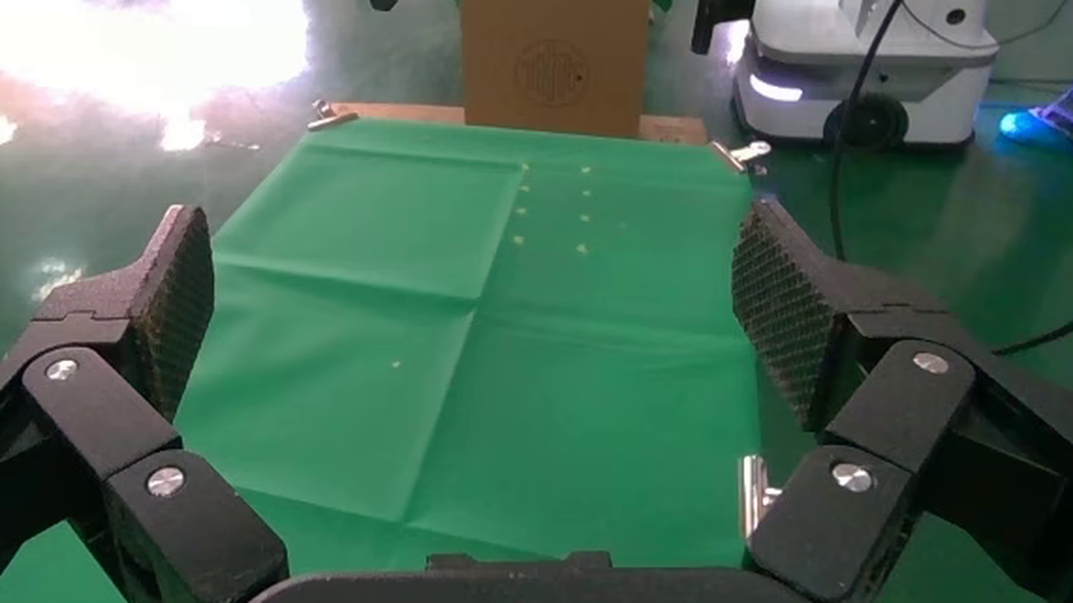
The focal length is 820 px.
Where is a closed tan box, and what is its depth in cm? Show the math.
Location: (555, 36)
Edge pixels: (461, 29), (647, 43)
Size in pixels = √((647 - 461)² + (43 - 29)²) = 187 px
True size ≈ 39.5 cm
Depth = focal length × true size / size in pixels = 820 × 39.5 / 187 = 173.2 cm
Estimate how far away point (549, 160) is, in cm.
106.7
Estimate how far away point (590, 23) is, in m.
1.725
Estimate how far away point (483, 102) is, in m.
1.865
